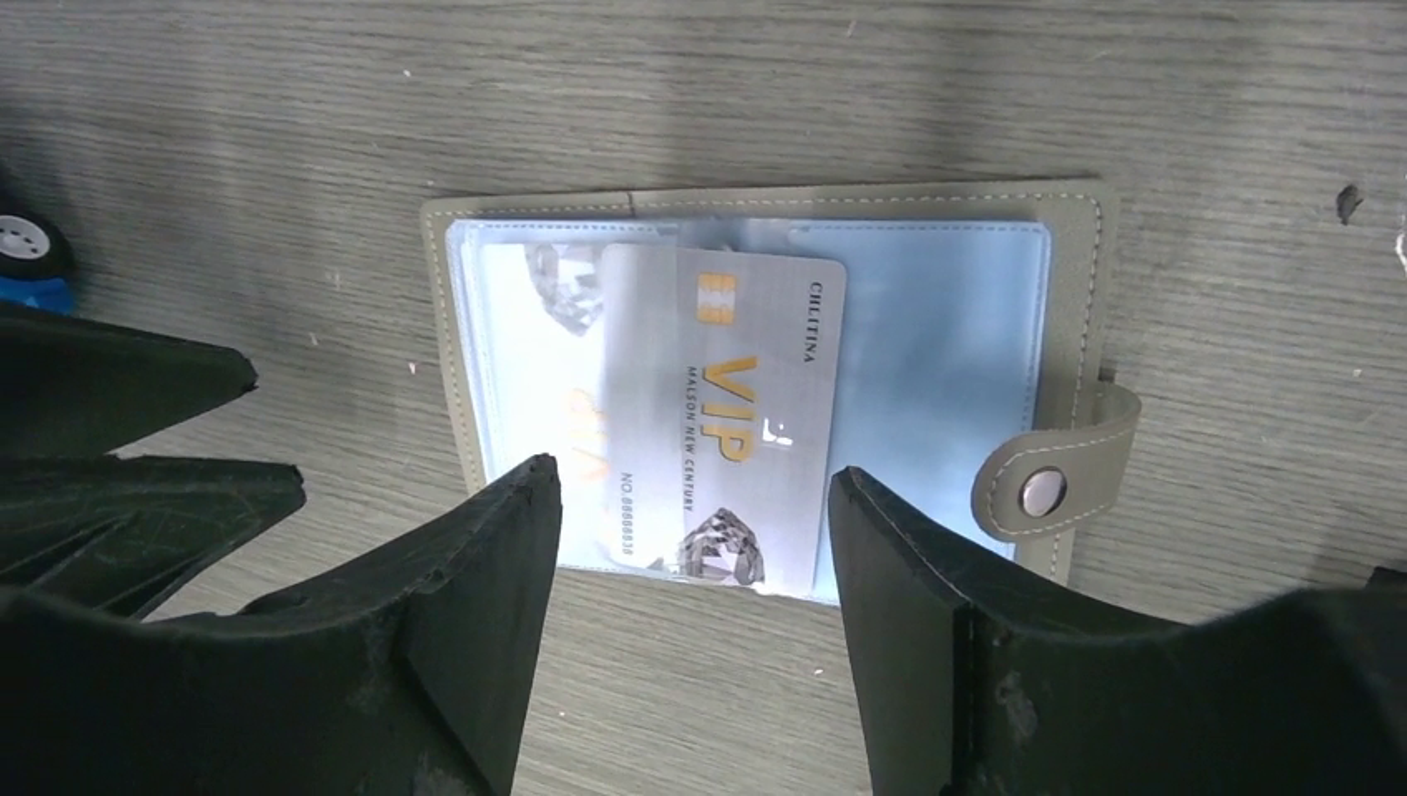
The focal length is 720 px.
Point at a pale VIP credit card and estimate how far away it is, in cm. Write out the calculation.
Position in the image: (720, 319)
Opposite edges: (603, 408), (828, 429)
Size in pixels = √((828 - 603)² + (429 - 408)²) = 226 px
Real size ≈ 5.5 cm
Distance = focal length × real size / size in pixels = 720 × 5.5 / 226 = 17.5 cm
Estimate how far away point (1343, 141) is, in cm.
12.7
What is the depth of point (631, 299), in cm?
16.7
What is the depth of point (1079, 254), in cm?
14.6
